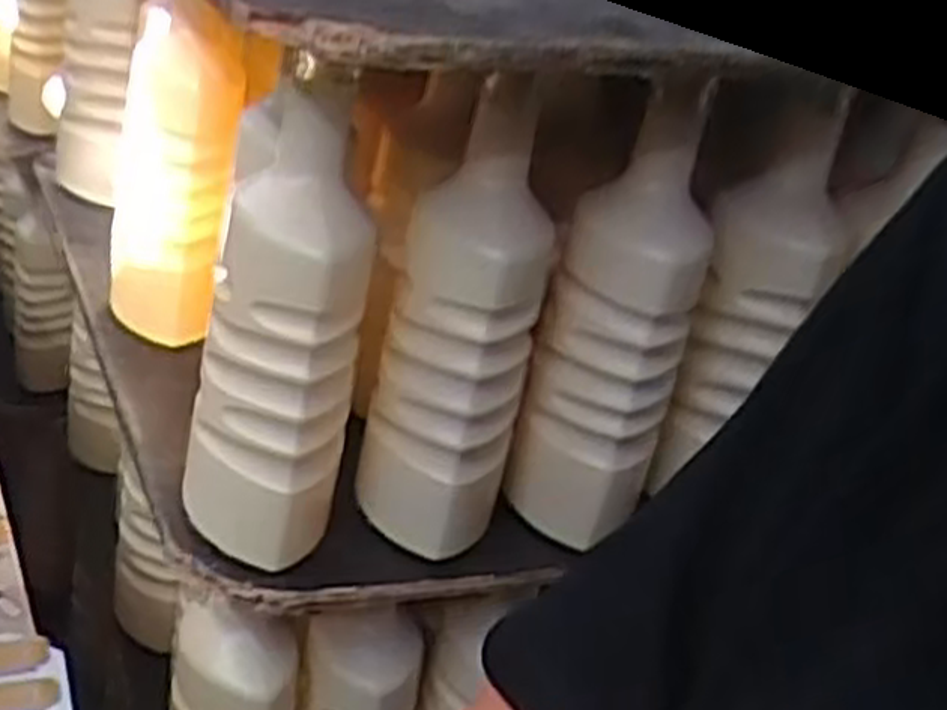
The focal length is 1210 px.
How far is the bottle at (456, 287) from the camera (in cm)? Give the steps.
Endpoints: (520, 73), (408, 553)
Physical span ≈ 23.7 cm
Span in pixels = √((520 - 408)² + (553 - 73)²) = 493 px
Distance = focal length · physical span / span in pixels = 1210 · 23.7 / 493 = 58.2 cm
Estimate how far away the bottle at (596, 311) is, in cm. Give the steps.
Endpoints: (689, 75), (556, 543)
Physical span ≈ 24.4 cm
Span in pixels = √((689 - 556)² + (543 - 75)²) = 487 px
Distance = focal length · physical span / span in pixels = 1210 · 24.4 / 487 = 60.6 cm
